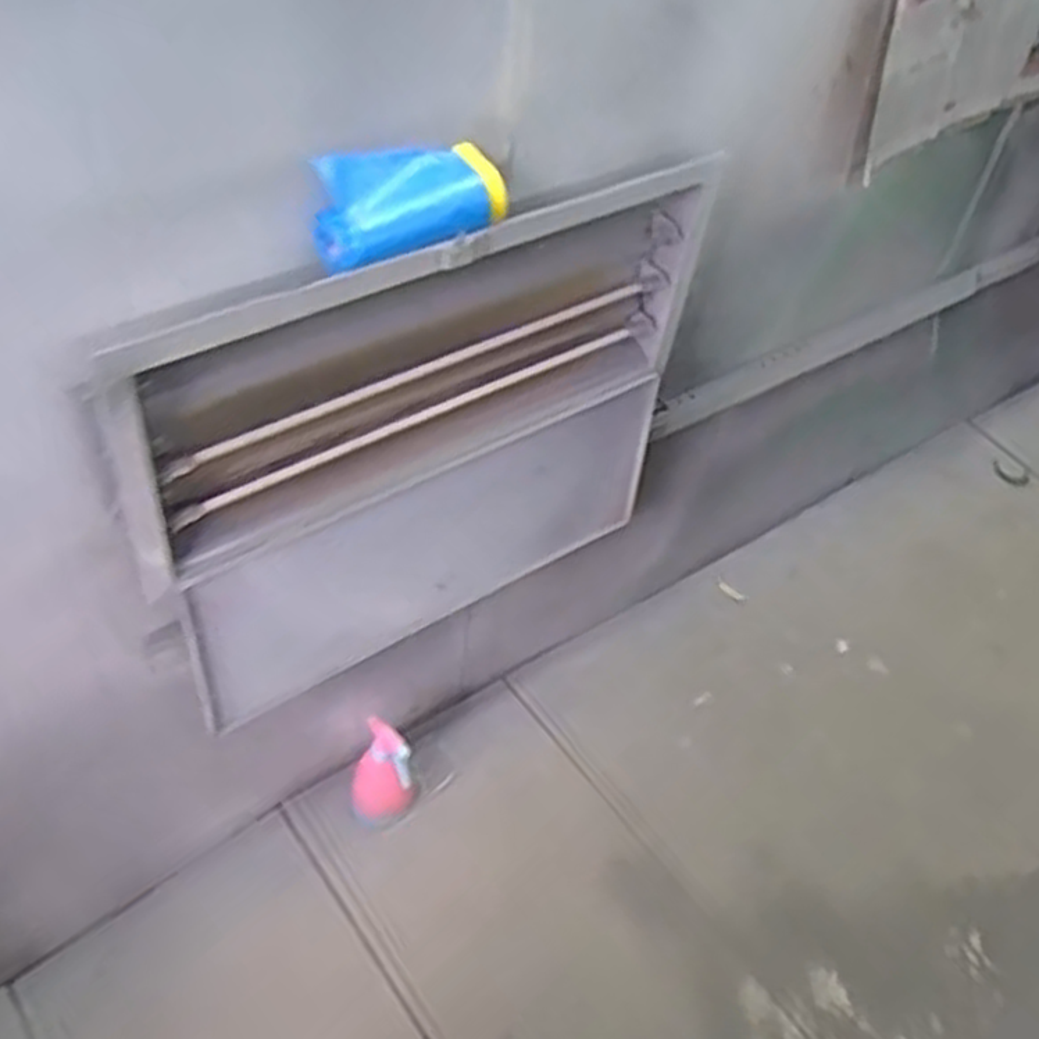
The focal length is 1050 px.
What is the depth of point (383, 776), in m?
1.39
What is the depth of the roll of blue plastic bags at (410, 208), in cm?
91.8
